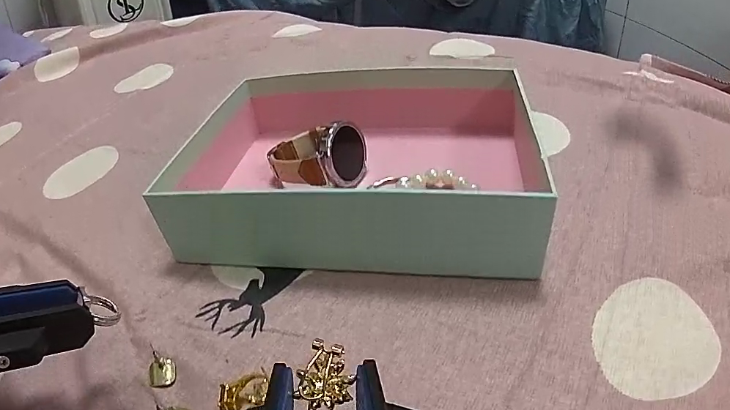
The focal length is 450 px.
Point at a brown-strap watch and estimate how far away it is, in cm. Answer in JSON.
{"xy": [329, 154], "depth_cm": 25.3}
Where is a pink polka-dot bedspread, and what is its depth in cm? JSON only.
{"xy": [695, 356], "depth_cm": 14.5}
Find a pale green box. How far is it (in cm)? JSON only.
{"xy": [484, 233], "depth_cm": 18.6}
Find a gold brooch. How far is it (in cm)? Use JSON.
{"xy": [325, 369], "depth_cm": 12.9}
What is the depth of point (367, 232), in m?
0.20
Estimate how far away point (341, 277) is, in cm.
22.0
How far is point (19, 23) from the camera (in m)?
1.38
